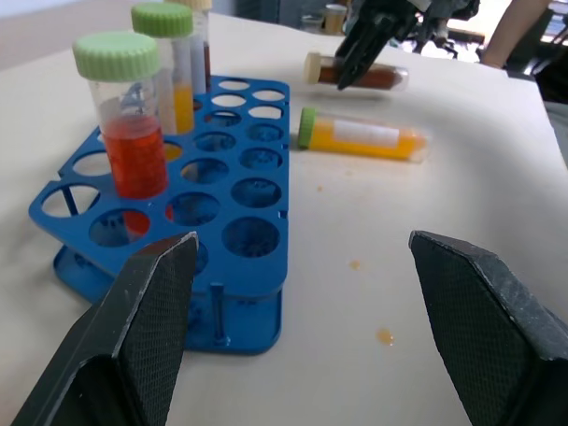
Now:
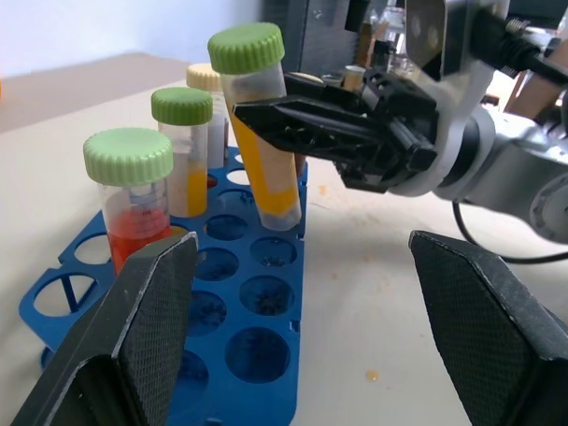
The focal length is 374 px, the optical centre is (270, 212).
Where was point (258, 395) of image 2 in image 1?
[253, 265]
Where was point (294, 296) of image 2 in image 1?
[282, 192]
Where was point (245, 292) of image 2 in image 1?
[236, 192]
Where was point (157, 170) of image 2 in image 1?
[145, 67]
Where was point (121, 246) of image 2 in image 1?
[117, 146]
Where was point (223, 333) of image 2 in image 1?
[218, 221]
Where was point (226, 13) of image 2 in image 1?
out of view
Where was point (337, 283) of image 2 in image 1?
[322, 194]
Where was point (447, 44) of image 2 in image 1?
out of view
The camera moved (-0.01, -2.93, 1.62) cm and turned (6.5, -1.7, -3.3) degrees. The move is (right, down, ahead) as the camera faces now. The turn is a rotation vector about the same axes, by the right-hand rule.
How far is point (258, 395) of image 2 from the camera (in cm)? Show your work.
Match in image 1: (253, 265)
Lens distortion: small
Without the rotation = (253, 265) rotated by (-6.5, 1.7, 3.3) degrees = (260, 308)
Shift in y = 308 - 395 = -87 px
Pixels from centre = 308 - 212 = 96 px
Depth = (focal length * move down - pixels from centre * move ahead) / shift = (374 * (-2.93) - 96 * 1.62) / (-87) = (-1095.82 - 155.52) / (-87) = -1251.34 / (-87) = 14.4 cm
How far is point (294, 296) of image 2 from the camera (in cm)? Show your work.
Match in image 1: (282, 192)
Lens distortion: small
Without the rotation = (282, 192) rotated by (-6.5, 1.7, 3.3) degrees = (293, 236)
Shift in y = 236 - 296 = -60 px
Pixels from centre = 236 - 212 = 24 px
Depth = (focal length * move down - pixels from centre * move ahead) / shift = (374 * (-2.93) - 24 * 1.62) / (-60) = (-1095.82 - 38.88) / (-60) = -1134.7 / (-60) = 18.9 cm
